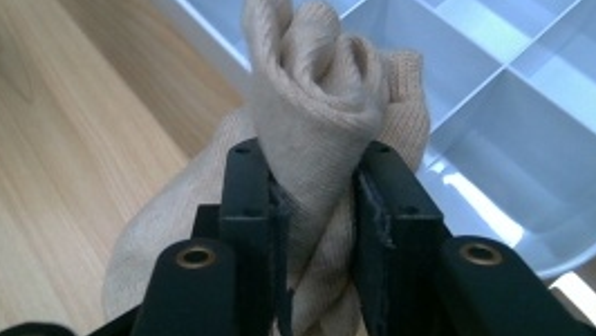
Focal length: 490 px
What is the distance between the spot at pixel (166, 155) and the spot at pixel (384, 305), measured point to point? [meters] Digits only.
0.198
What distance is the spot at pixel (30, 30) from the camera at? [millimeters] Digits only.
295
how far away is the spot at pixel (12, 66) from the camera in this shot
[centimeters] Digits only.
28.7
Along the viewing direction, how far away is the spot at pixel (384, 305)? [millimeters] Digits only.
77
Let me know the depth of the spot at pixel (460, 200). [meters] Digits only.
0.229
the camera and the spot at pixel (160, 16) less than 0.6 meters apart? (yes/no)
yes
